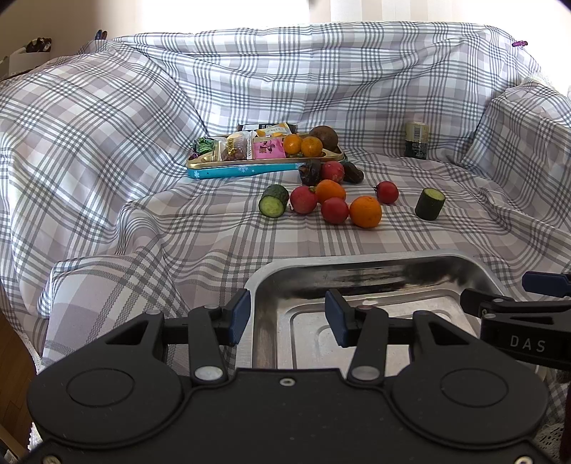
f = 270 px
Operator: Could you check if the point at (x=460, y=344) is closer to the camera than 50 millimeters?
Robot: No.
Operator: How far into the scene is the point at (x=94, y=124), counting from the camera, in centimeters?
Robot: 32.9
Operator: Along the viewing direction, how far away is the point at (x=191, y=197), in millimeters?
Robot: 392
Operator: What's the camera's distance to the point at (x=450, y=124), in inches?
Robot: 20.7
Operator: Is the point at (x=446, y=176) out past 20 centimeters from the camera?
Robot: Yes.
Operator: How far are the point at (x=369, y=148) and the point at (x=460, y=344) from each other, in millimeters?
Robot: 625
